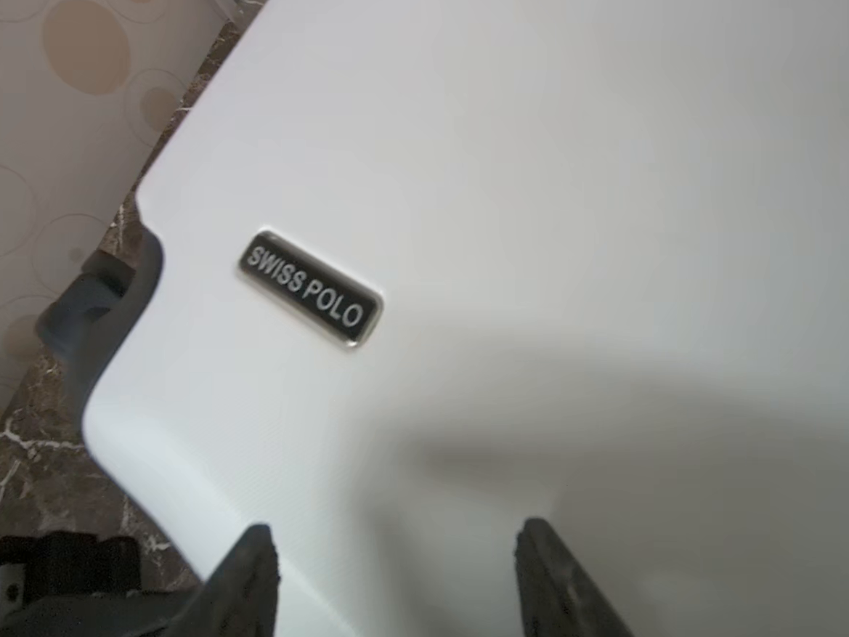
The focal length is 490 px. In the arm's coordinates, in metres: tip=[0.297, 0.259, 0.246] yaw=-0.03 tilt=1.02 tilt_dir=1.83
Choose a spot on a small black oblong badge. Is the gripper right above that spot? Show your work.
Small black oblong badge: at (289, 274)
Where the gripper would land: (439, 549)
Gap right in the image ≈ -0.044 m
Gap up in the image ≈ 0.072 m
Image right, in the arm's axes = (cos(yaw), sin(yaw)) = (cos(-0.03), sin(-0.03)) = (1.000, -0.030)
Image up, in the arm's axes = (-sin(yaw), cos(yaw)) = (0.030, 1.000)
Move = gap right · image right + gap up · image up = -0.044 · (1.000, -0.030) + 0.072 · (0.030, 1.000) = (-0.042, 0.073) m
Target = tip + move = (0.297, 0.259) + (-0.042, 0.073) = (0.255, 0.332) m
Length of the move = √((-0.042)² + 0.073²) = 0.084 m
Lined up (within 0.02 m)? 0.084 ≥ 0.02, so no
